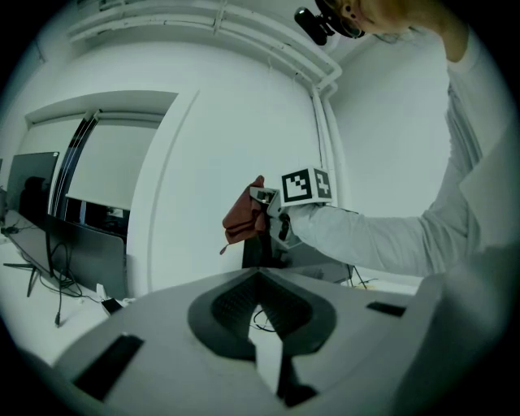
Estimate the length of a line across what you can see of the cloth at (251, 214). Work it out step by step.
Real span ~ 10.6 cm
Opposite edges: (227, 213), (264, 216)
Apparent span = sqrt((264 - 227)**2 + (216 - 213)**2) = 37 px
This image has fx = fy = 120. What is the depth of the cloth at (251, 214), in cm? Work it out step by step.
Distance = focal length * real span / apparent span = 120 * 10.6 / 37 = 34.4 cm
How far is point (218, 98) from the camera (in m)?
0.59
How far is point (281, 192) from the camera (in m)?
0.22
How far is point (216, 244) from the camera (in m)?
0.51
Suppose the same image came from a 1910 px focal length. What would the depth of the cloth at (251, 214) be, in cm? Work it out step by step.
Distance = focal length * real span / apparent span = 1910 * 10.6 / 37 = 547.2 cm
